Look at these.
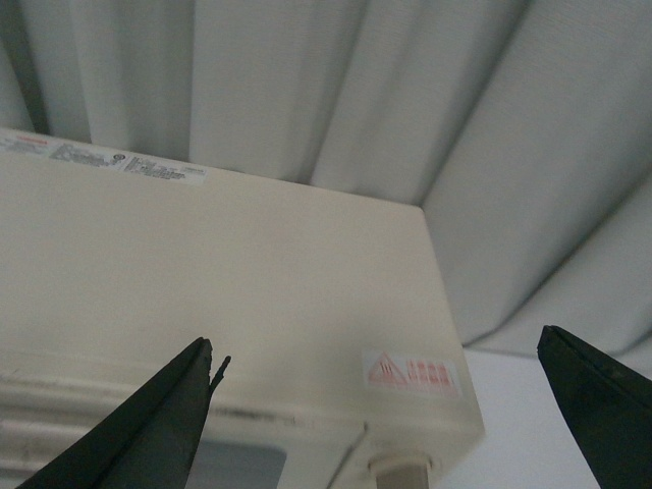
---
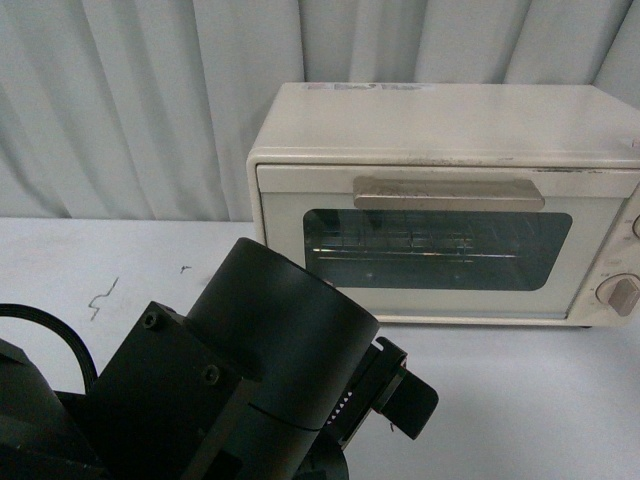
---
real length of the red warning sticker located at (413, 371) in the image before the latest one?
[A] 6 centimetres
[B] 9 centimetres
[A] 6 centimetres
